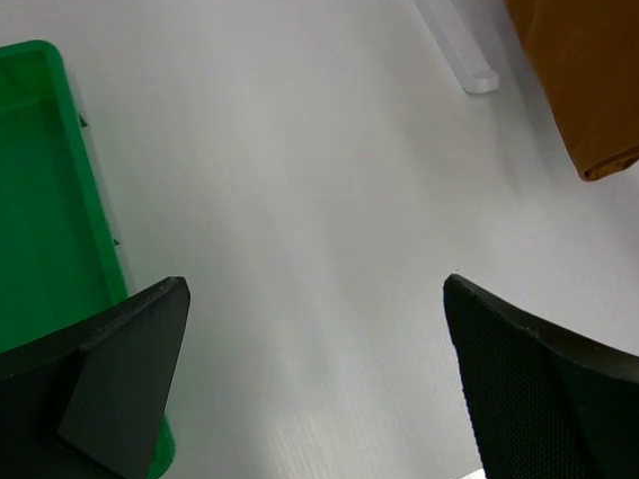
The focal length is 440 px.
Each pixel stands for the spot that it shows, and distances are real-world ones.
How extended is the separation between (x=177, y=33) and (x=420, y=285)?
364 mm

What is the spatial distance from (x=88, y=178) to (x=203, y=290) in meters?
0.135

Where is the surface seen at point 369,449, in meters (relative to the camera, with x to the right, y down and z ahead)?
(0.041, 0.176, 0.372)

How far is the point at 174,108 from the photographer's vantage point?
17.13 inches

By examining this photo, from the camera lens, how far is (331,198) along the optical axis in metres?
0.430

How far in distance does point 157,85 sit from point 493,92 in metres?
0.363

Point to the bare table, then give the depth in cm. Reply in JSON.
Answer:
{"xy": [314, 298], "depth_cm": 40.1}

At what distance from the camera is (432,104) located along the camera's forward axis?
0.476 metres

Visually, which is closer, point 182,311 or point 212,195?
point 182,311

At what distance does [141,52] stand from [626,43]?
43.7cm

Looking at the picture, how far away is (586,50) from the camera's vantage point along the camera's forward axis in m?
0.364

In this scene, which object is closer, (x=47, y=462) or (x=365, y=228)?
(x=47, y=462)

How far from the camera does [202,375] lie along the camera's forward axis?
0.370 m

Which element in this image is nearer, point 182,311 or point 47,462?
point 47,462

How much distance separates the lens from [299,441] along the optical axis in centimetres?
36.6

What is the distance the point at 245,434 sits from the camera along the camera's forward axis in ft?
1.189

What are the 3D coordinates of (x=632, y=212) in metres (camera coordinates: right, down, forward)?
(0.334, -0.029, 0.472)

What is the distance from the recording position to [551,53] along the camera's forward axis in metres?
0.400
